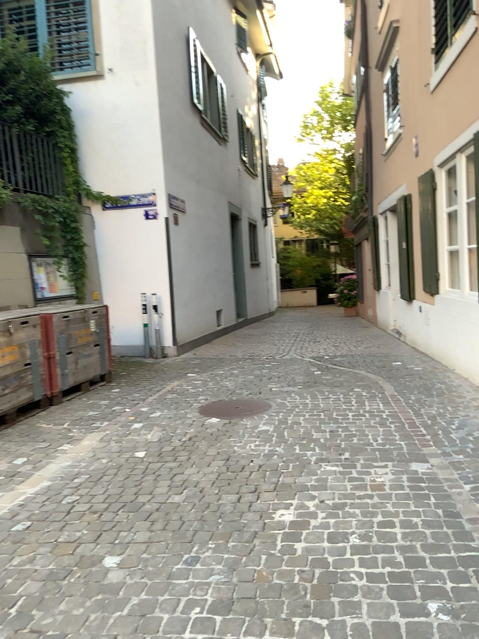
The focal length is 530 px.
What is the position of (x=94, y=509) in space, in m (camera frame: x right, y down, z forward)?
(-0.79, 1.08, 2.91)

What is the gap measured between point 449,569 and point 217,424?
99.3 inches

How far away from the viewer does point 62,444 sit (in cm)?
411

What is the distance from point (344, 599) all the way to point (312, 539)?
44cm

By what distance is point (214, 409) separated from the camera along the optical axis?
476 centimetres

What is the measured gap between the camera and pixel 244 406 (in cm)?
480

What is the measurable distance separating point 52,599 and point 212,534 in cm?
73

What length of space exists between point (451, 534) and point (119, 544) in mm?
1500

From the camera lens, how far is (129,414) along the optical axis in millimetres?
4848

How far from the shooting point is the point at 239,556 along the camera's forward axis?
7.48 feet

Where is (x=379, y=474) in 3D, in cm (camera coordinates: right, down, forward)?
(80, 91, 300)

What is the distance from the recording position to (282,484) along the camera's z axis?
118 inches

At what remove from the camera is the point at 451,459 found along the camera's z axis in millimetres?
3141

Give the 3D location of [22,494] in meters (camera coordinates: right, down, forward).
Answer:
(-1.31, 1.10, 3.23)

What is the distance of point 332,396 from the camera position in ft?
16.2

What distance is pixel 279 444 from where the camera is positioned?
372 centimetres
